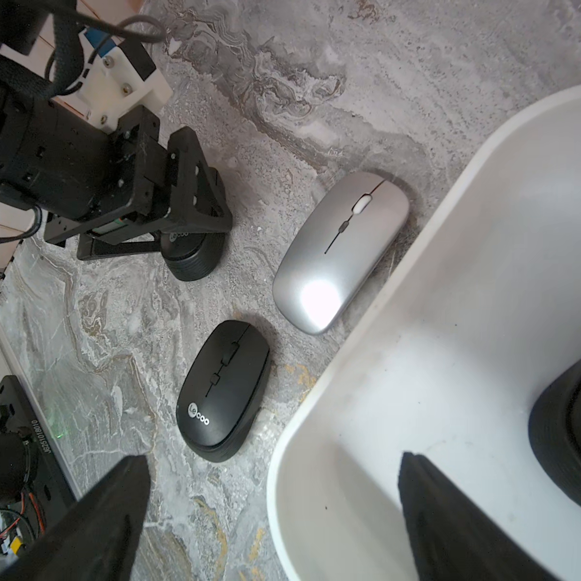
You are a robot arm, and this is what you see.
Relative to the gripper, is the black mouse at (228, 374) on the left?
Yes

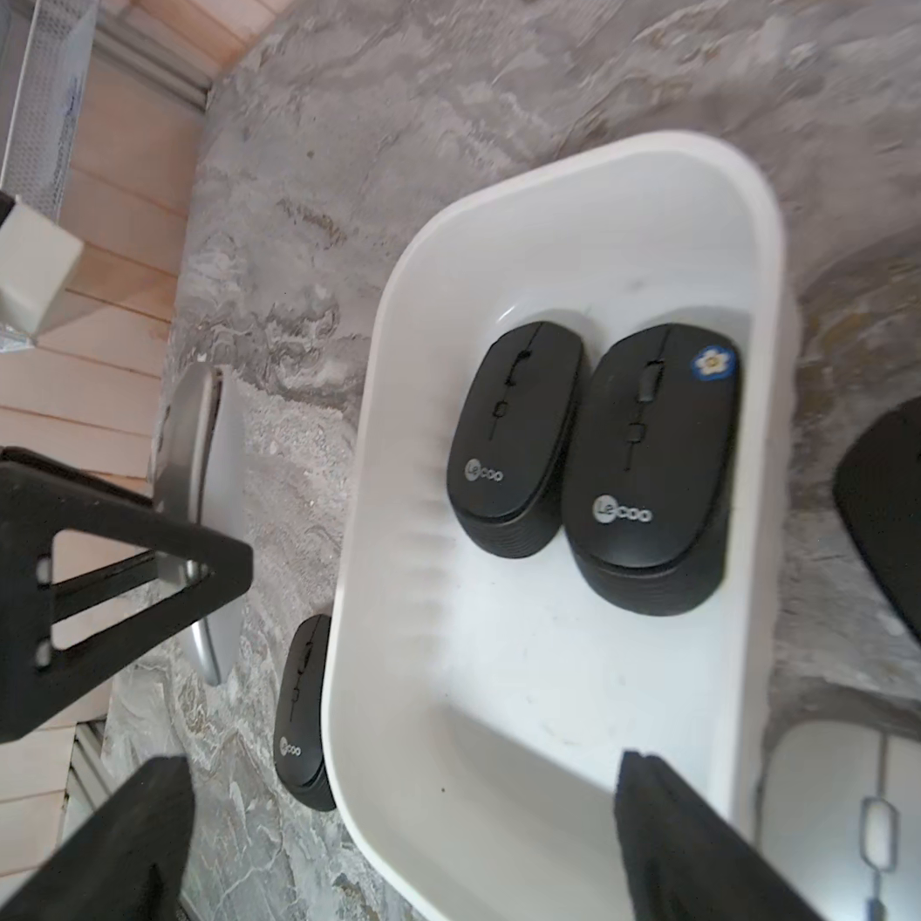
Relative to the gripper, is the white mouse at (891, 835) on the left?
No

